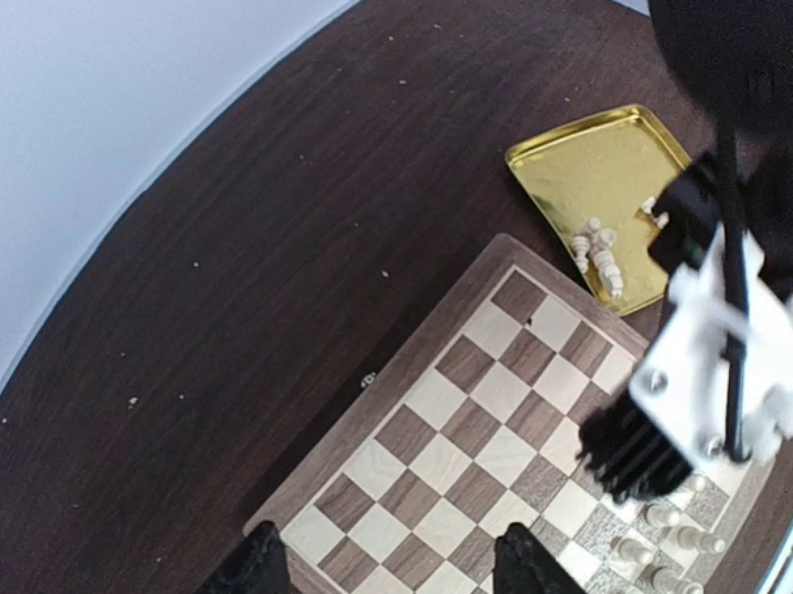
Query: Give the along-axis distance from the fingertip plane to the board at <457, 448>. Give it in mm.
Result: 152
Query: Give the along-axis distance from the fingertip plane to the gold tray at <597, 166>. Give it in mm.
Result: 319
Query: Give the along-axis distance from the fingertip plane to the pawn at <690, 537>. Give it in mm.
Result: 81
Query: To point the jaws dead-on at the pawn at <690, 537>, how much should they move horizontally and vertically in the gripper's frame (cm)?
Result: 20.1 to the right / 13.8 down
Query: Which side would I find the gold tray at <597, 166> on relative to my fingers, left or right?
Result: right
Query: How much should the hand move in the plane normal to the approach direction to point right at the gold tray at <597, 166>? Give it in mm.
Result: 188 to the right / 66 up
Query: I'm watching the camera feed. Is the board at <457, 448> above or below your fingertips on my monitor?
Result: above
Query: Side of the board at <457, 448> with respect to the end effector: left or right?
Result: right
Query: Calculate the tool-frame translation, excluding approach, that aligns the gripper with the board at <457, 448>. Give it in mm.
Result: 43 to the right / 103 down
